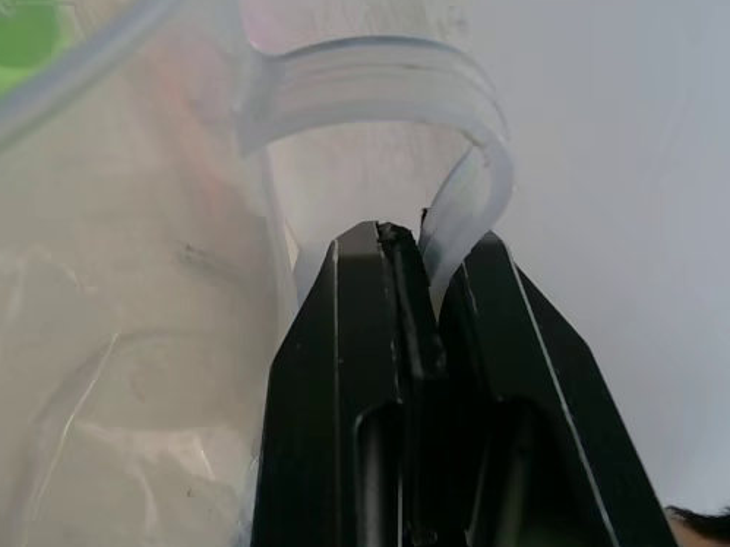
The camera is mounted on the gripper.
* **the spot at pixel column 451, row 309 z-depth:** 6.7 cm
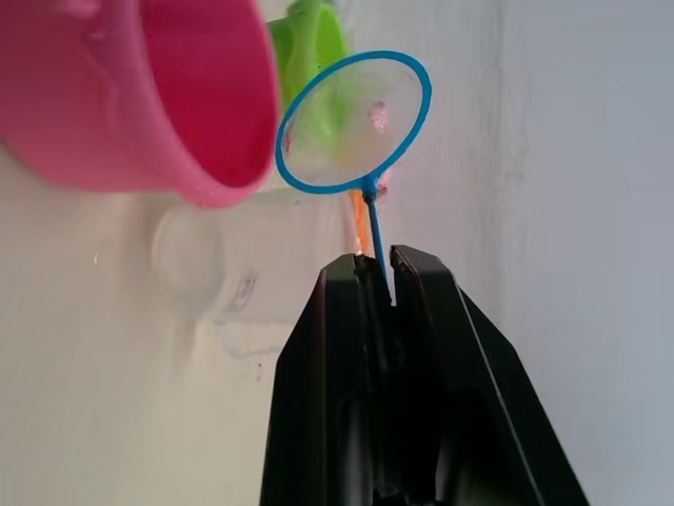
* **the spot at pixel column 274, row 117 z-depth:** 19.6 cm
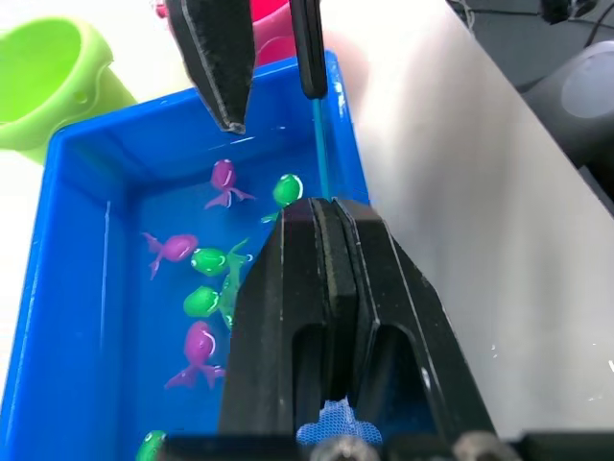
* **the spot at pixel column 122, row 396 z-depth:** 21.7 cm
